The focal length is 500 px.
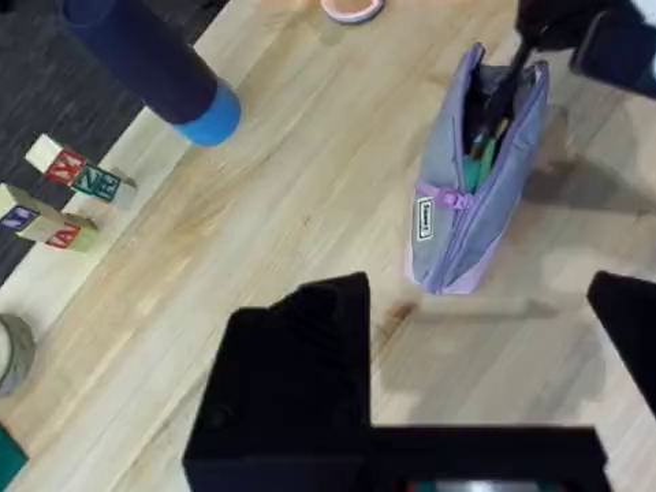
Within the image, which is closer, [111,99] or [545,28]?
[545,28]

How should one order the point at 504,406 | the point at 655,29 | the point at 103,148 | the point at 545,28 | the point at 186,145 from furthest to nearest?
the point at 103,148, the point at 186,145, the point at 504,406, the point at 545,28, the point at 655,29

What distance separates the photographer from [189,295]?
0.551 metres

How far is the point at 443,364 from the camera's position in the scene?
464 mm

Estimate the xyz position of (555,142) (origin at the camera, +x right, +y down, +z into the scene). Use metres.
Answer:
(0.226, -0.103, 0.479)

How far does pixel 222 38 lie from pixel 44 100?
1.478m

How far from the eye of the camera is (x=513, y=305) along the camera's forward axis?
0.458 metres

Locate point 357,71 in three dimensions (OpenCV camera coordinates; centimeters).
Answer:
(3.4, -19.4, 55.6)

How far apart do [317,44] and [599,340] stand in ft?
1.421

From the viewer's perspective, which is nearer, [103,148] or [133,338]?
[133,338]

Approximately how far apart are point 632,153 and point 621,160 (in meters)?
0.012

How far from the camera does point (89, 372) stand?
56.3 cm

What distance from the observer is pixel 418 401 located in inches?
18.19

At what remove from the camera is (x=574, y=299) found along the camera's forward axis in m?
0.444

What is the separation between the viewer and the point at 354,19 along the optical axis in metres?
0.557

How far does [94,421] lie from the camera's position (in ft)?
1.799

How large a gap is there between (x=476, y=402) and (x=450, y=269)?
128mm

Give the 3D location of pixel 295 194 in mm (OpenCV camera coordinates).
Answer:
(-34, -55, 543)

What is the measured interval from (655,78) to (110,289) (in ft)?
1.800

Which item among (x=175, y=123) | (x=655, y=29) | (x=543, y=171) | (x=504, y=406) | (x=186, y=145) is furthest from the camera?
(x=186, y=145)

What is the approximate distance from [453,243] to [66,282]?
448 millimetres

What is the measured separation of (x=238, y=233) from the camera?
0.552m

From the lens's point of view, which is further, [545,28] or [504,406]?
[504,406]
